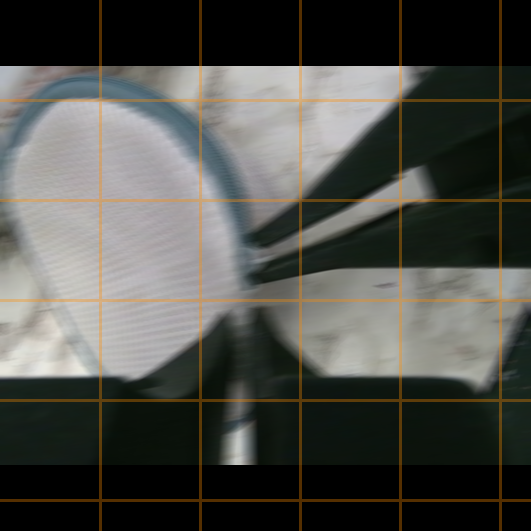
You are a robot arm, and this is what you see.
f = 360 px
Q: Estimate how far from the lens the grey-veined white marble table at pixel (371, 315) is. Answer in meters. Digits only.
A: 0.259
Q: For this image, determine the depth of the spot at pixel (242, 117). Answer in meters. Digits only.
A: 0.270
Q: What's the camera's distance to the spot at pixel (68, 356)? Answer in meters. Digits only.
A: 0.282
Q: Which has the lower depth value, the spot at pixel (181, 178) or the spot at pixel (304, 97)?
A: spot at pixel (181, 178)
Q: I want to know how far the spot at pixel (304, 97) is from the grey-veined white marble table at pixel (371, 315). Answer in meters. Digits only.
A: 0.166
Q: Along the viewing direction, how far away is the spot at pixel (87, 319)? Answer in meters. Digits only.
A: 0.195
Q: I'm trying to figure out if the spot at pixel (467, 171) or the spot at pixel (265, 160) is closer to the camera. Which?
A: spot at pixel (467, 171)
